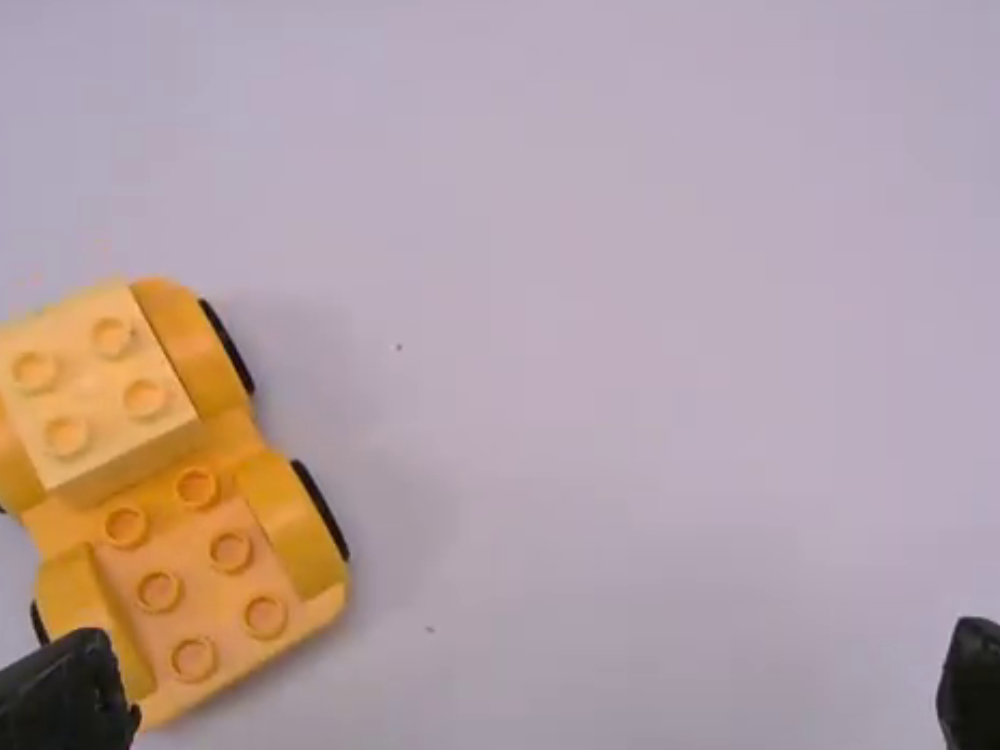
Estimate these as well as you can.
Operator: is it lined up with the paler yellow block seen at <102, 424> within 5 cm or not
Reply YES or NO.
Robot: NO.
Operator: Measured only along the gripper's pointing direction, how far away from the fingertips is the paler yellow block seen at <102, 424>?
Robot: Estimated 7.6 cm.
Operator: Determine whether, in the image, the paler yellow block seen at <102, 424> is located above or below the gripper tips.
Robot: The paler yellow block seen at <102, 424> appears above the gripper tips in the image.
